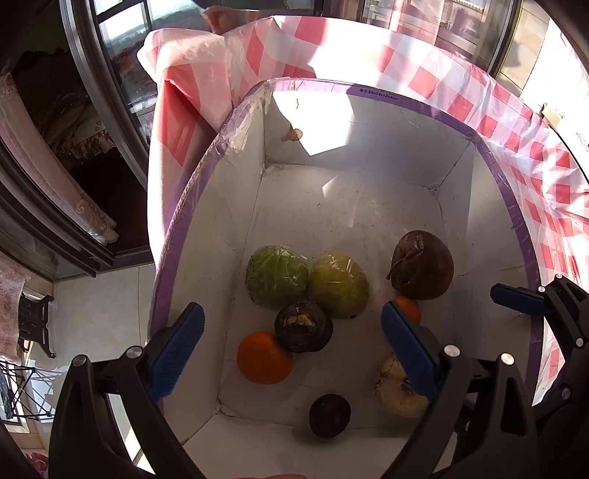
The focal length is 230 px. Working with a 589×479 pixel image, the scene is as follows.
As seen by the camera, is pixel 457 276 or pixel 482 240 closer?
pixel 482 240

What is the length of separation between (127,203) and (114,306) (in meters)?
0.564

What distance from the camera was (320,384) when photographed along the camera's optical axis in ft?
0.563

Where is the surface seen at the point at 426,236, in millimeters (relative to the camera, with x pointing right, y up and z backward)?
(117, 6, -176)

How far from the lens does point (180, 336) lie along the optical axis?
0.263ft

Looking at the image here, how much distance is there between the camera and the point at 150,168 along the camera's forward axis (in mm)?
98

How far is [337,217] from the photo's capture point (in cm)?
24.4

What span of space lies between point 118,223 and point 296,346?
126.3 centimetres

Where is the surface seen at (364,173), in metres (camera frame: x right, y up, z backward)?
(0.090, 0.088, -0.270)

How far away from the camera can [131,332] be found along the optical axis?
752 mm

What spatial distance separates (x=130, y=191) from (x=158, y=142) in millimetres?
1310

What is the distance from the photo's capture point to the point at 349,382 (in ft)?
0.565

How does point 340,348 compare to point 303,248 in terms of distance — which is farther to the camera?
point 303,248

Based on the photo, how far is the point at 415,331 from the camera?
7.9cm

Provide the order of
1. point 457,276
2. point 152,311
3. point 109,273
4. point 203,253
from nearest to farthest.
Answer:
1. point 152,311
2. point 203,253
3. point 457,276
4. point 109,273

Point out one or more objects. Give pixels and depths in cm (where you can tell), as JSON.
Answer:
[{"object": "wrapped green apple", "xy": [276, 276], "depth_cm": 18.2}, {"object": "red-and-white checked plastic cloth", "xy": [423, 81], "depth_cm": 29.0}, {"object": "wrapped yellow-green apple", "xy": [339, 286], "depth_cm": 18.4}, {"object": "dark red apple", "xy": [422, 265], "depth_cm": 16.3}, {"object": "tiled floor", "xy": [92, 313]}]

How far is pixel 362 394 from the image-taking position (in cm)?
16.7

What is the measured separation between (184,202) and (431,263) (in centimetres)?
18.3
